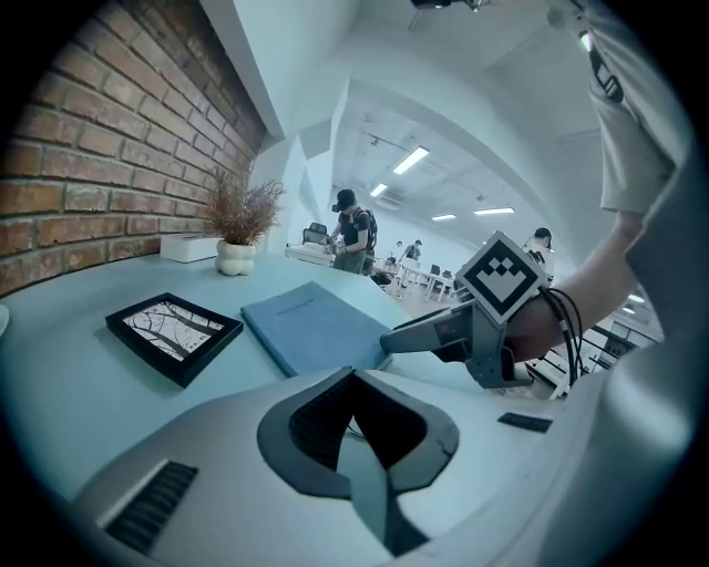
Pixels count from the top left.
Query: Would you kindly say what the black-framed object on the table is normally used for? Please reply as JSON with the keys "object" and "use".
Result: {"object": "picture frame", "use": "displaying a picture or photo"}
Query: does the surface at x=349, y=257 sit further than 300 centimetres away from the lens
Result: Nope
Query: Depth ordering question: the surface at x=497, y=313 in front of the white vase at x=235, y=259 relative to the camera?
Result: Yep
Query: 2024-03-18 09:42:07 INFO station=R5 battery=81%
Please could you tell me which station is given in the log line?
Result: The station given in the log line is R5.
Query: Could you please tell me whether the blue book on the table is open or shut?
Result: The blue book is shut.
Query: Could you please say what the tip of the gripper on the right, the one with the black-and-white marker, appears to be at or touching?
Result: Its tip appears to be at the edge of the blue book on the table.
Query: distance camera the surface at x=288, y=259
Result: ~79.7 centimetres
